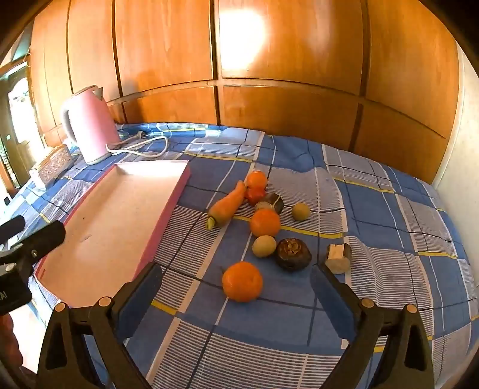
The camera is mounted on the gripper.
Cutting the photo along a vertical line between the carrot and the kettle, which half, left or right, would the kettle end up in?
(A) right (B) left
B

If the carrot were perfectly sharp in this shot, would any blur on the kettle come from it being in front of the focus or behind the focus?
(A) in front of the focus (B) behind the focus
B

If the carrot were moved to exactly where the kettle is, would it look smaller in the photo?
(A) yes (B) no
A

After rotating the image 180 degrees, would the tomato at (255, 193) be shown lower than the kettle?
(A) no (B) yes
A

Compared with the carrot, which side edge of the frame is the kettle closer to, left or right?
(A) right (B) left
B

A scanner reads this picture one horizontal line at a time, beginning with the top line. Which of the kettle or the carrot does it reach first?
(A) the carrot (B) the kettle
B

